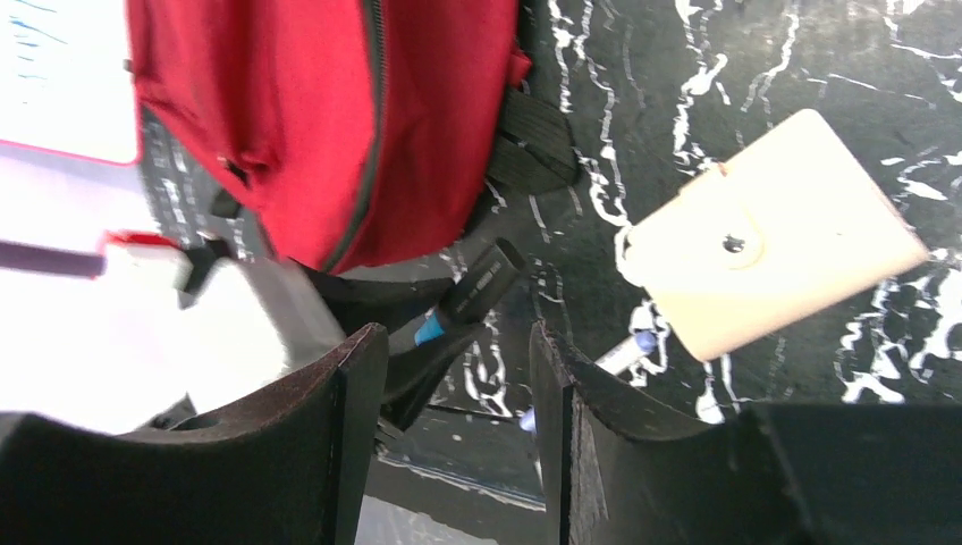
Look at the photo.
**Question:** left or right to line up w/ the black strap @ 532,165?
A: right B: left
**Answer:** A

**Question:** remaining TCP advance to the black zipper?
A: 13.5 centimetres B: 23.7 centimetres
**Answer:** A

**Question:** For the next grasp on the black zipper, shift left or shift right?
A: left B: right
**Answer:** A

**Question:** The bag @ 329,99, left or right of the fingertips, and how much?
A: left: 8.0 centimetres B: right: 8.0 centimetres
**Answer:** A

